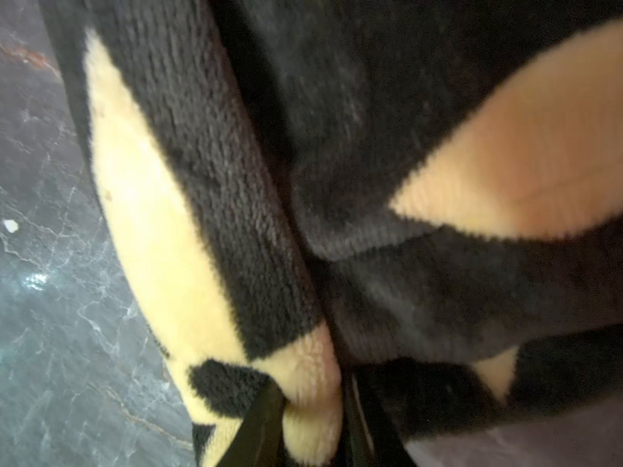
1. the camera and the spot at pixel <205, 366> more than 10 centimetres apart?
No
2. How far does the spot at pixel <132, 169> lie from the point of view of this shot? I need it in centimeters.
7.0 centimetres
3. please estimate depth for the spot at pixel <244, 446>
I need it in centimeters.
6.1 centimetres
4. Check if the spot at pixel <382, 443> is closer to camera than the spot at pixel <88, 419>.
Yes
